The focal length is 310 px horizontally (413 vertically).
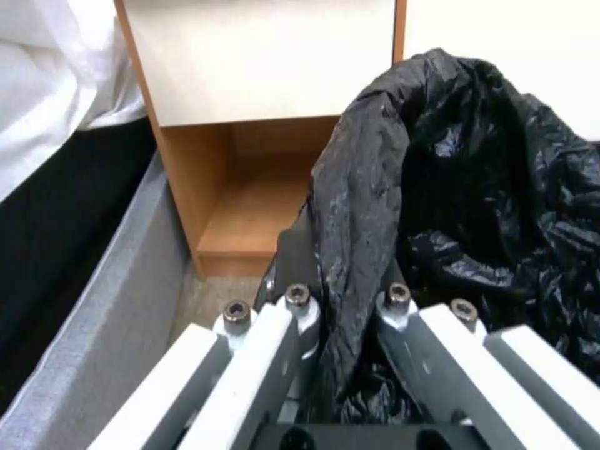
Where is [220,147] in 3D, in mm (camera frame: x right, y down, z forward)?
(-196, -142, 744)

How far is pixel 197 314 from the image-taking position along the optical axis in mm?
619

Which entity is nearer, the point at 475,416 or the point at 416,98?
the point at 475,416

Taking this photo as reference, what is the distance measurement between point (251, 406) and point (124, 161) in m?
0.563

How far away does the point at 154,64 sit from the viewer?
17.18 inches

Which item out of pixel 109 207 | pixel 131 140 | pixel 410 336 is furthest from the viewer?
pixel 131 140

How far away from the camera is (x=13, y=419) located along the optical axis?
31.5cm

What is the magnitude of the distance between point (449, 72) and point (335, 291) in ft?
0.361

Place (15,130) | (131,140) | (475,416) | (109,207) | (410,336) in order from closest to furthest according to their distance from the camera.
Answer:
(475,416) → (410,336) → (15,130) → (109,207) → (131,140)

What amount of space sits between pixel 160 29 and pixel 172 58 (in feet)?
0.098

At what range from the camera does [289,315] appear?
0.291ft

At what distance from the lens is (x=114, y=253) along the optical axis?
466mm

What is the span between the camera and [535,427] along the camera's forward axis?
0.057 meters

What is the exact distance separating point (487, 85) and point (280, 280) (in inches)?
5.52

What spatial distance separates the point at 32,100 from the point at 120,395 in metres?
0.303

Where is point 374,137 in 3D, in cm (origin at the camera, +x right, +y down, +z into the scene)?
(2.9, -2.6, 12.0)

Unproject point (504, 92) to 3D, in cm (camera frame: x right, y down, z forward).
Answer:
(10.9, -5.3, 16.1)

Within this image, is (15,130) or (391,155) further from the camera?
(15,130)

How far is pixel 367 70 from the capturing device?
41.1 cm

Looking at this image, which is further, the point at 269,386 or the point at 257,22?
the point at 257,22

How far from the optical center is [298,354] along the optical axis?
92 millimetres

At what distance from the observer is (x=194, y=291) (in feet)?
2.155
